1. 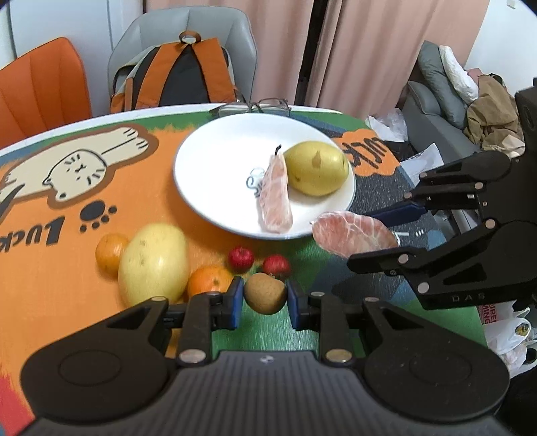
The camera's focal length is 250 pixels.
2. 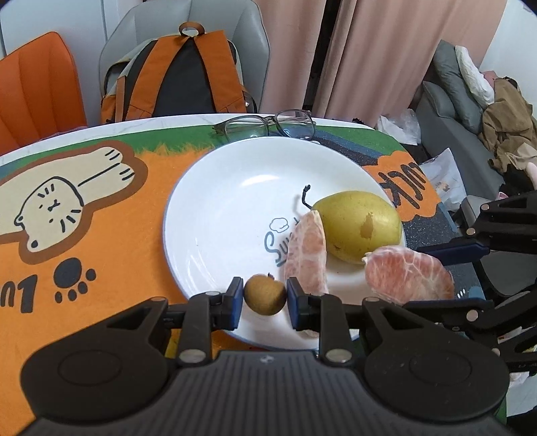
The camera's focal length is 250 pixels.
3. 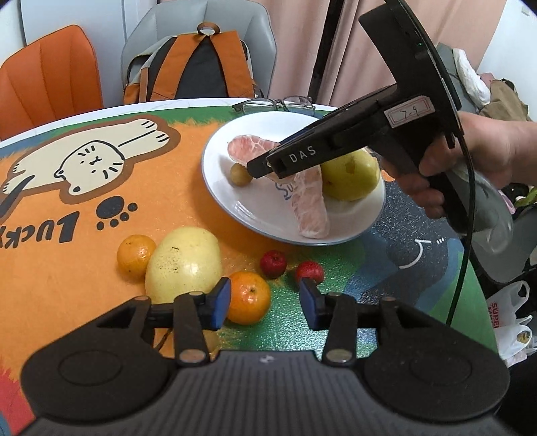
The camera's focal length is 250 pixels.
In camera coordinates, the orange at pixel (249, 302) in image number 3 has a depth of 178 mm.
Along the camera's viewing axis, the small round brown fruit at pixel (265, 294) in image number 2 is 142 mm out.
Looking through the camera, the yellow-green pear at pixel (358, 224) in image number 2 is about 173 mm away.
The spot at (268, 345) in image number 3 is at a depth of 192 mm.
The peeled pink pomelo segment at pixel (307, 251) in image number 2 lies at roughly 180 mm from the camera.
